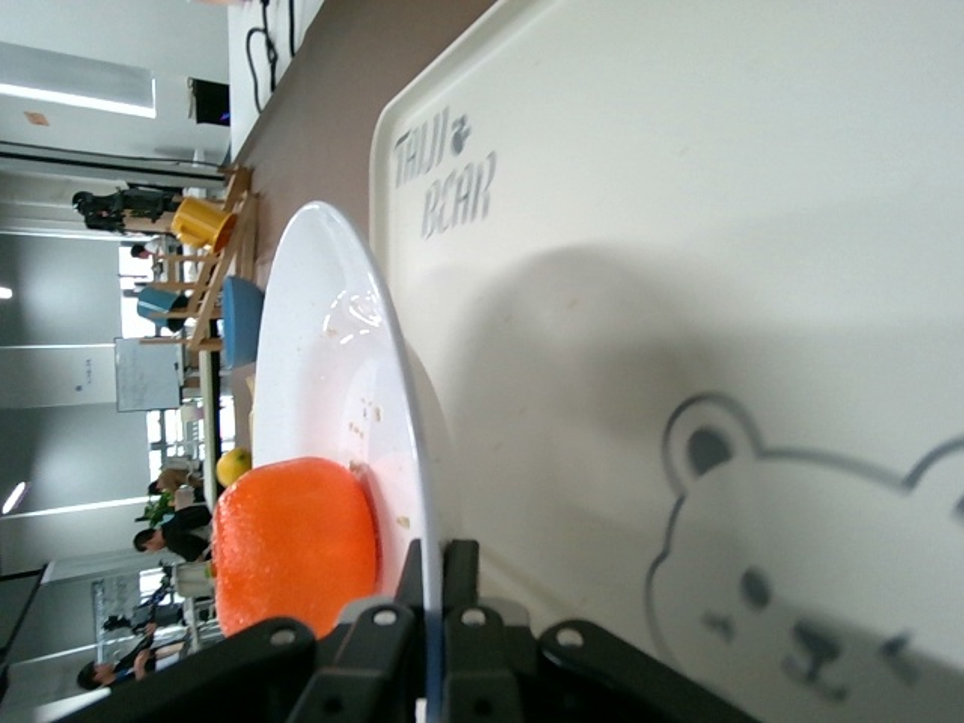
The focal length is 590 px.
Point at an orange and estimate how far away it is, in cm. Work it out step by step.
Position in the image: (295, 538)
Edges: (214, 547), (377, 547)
Size in the image = 377 - 214 = 163 px
Actual size ≈ 5.6 cm
Distance from the camera = focal length * actual size / size in the image = 590 * 5.6 / 163 = 20.3 cm
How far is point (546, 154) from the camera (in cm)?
22.3
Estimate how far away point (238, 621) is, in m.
0.190
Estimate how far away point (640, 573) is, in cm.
18.4
